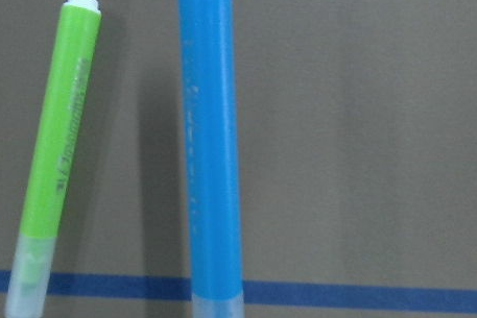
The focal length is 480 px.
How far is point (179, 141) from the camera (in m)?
0.20
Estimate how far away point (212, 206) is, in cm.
13.2
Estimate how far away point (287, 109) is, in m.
0.20
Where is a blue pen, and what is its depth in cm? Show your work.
Position in the image: (209, 127)
Opposite edges: (186, 172), (238, 170)
Apparent span = √((238 − 186)² + (172 − 170)²) = 52 px
Real span ≈ 1.5 cm
Distance = focal length × real span / apparent span = 480 × 1.5 / 52 = 13.8 cm
